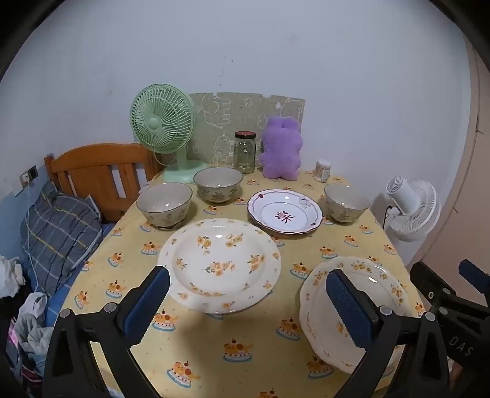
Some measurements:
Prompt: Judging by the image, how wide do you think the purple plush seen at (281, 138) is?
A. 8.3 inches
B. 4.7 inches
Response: B

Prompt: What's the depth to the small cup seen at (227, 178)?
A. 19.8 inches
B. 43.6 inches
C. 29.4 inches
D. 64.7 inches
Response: A

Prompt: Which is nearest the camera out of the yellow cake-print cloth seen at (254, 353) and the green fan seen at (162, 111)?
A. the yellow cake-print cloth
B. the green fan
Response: A

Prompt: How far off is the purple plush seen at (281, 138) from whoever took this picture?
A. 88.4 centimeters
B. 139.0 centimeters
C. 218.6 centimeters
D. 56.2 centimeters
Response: D

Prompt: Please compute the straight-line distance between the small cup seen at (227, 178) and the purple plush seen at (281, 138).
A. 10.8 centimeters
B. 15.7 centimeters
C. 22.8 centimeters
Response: C

